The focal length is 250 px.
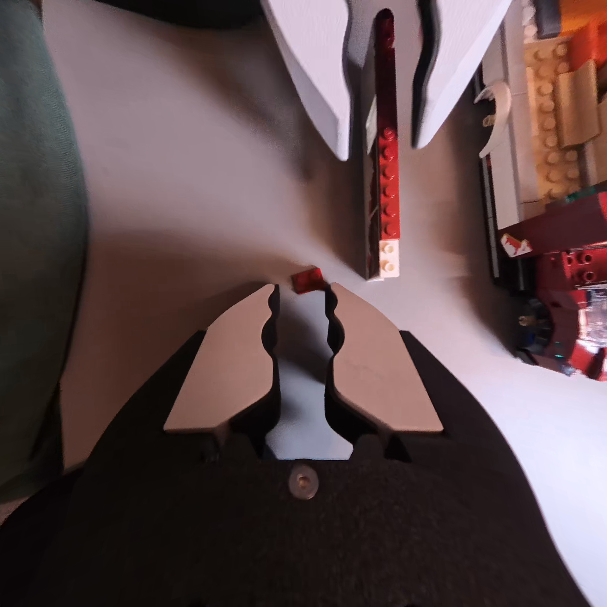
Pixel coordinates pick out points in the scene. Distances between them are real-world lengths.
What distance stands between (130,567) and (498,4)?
0.15 meters

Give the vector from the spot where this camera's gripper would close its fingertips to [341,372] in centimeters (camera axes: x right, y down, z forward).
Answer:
(1.2, 2.9, -6.6)

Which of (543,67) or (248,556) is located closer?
(248,556)

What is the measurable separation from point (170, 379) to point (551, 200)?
0.18 meters

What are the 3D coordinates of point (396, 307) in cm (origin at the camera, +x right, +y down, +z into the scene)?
(5.3, 0.2, 14.6)

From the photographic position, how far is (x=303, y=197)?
147 mm

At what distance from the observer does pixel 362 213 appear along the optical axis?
145 millimetres

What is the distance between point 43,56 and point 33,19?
2.2 cm

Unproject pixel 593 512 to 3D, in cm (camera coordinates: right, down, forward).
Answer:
(16.1, 11.6, 14.2)

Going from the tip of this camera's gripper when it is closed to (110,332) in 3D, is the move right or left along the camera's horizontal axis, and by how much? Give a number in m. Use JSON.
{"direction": "left", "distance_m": 0.118}

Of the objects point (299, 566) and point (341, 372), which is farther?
point (341, 372)

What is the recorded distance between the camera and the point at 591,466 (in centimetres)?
14.1

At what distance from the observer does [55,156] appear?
0.472 ft

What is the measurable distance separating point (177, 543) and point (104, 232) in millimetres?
171

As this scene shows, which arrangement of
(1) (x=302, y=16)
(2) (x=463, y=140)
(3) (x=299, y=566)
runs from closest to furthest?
(3) (x=299, y=566) → (1) (x=302, y=16) → (2) (x=463, y=140)

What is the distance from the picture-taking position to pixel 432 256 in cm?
14.4

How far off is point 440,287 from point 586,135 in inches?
3.42

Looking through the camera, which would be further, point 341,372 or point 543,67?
point 543,67

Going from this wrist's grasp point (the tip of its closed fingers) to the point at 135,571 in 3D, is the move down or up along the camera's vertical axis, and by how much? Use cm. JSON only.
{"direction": "down", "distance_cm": 5.0}

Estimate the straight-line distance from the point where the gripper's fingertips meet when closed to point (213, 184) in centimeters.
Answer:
8.1

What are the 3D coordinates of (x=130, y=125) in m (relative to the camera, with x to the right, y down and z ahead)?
(-0.103, -0.105, 0.151)

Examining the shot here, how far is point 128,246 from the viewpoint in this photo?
0.15 m

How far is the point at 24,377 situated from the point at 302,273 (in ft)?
0.51

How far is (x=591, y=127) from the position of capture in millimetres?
111

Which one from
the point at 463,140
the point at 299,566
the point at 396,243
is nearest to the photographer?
the point at 299,566

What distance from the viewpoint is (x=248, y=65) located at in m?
0.15

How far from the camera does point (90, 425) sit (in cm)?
15.8
